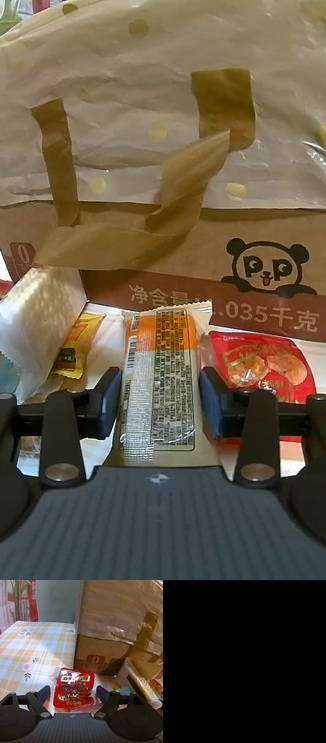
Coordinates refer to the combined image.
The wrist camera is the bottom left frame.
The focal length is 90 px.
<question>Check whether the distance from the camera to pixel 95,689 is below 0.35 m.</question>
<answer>yes</answer>
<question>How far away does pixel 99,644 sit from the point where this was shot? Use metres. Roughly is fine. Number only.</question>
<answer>0.15</answer>
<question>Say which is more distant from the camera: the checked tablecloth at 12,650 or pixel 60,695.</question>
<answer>checked tablecloth at 12,650</answer>
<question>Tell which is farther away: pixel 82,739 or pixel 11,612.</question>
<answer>pixel 11,612</answer>
